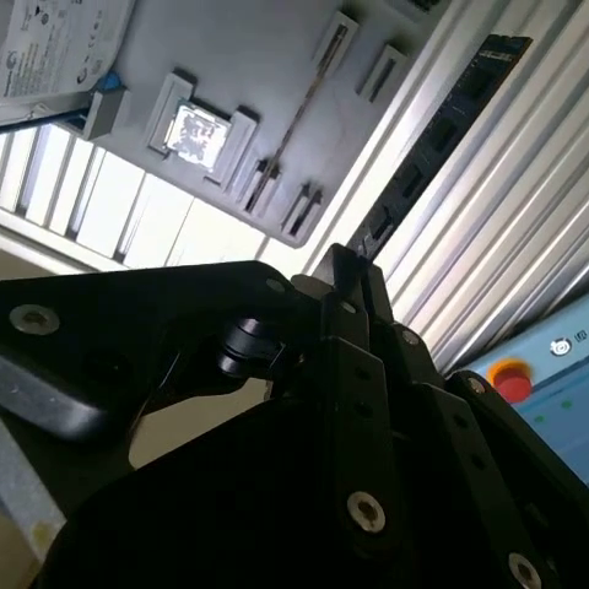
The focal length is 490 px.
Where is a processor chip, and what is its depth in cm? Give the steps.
Location: (199, 131)
Opposite edges: (171, 124), (222, 147)
Size in the image = √((222 - 171)² + (147 - 124)²) = 56 px
Real size ≈ 3.7 cm
Distance from the camera = focal length × real size / size in the image = 490 × 3.7 / 56 = 32.4 cm
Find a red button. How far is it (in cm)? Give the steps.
Location: (512, 381)
Opposite edges: (500, 370), (526, 396)
Size in the image = √((526 - 500)² + (396 - 370)²) = 37 px
Real size ≈ 2.9 cm
Distance from the camera = focal length × real size / size in the image = 490 × 2.9 / 37 = 38.4 cm
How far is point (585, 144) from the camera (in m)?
0.351
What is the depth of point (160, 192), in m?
0.368
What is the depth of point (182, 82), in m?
0.314
